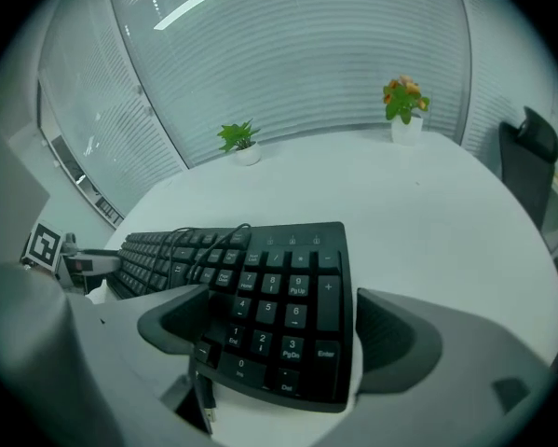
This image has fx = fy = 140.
Prompt: Which lies at the greater depth: the spot at (275,105) or the spot at (349,188)?
Response: The spot at (275,105).

Prompt: Which lies at the greater depth: the spot at (224,284) or the spot at (301,212)?
Response: The spot at (301,212).

Prompt: Which lies at the greater depth: the spot at (335,280) or the spot at (244,158)?
Response: The spot at (244,158).

Prompt: Please tell me the depth of the spot at (293,244) as seen from the camera.
Response: 11.3 cm.

